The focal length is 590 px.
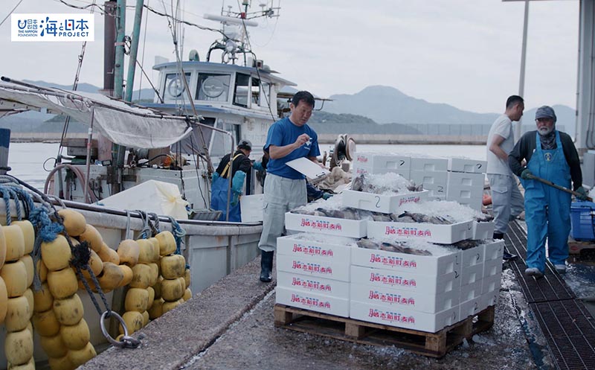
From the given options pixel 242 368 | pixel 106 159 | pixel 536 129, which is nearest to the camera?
pixel 242 368

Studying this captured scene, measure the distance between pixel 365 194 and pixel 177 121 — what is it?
187 inches

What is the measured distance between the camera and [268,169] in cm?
569

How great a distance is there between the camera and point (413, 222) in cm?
432

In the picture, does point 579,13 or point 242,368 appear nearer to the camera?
point 242,368

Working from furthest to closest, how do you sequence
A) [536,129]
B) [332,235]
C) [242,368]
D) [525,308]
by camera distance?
[536,129], [525,308], [332,235], [242,368]

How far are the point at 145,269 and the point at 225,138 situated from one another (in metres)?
7.28

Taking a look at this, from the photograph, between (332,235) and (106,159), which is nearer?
(332,235)

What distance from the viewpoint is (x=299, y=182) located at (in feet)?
18.7

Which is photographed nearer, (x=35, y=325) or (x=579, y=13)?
(x=35, y=325)

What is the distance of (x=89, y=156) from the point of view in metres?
6.57

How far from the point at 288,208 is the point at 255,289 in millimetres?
842

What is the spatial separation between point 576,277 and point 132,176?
659cm

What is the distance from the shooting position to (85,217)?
202 inches

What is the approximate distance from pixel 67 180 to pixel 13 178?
4419mm

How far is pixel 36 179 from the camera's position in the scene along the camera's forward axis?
19703mm

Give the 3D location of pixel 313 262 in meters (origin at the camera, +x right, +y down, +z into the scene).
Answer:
(0.12, 0.57, 4.38)

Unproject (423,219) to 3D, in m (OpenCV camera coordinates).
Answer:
(0.91, 0.25, 4.31)

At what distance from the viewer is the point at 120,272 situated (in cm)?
487

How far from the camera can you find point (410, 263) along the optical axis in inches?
157

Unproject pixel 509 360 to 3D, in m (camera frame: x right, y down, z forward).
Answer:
(1.43, 1.19, 4.03)

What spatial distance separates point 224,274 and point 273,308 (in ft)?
9.68

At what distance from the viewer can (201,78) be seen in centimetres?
1337
